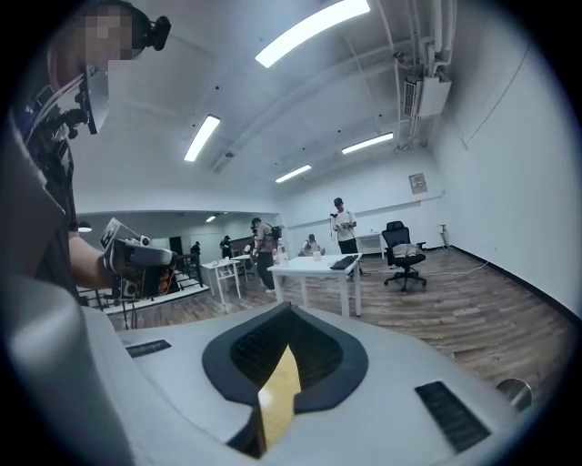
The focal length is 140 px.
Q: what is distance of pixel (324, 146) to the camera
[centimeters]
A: It's roughly 351.8 centimeters from the lens.
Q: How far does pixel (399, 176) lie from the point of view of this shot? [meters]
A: It's roughly 3.533 meters from the lens.
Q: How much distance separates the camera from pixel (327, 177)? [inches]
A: Maybe 196.3 inches.
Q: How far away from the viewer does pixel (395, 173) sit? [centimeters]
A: Maybe 360.6 centimeters.
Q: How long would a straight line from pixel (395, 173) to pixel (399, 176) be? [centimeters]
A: Close to 17.0 centimeters.
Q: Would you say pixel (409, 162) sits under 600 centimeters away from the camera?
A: yes
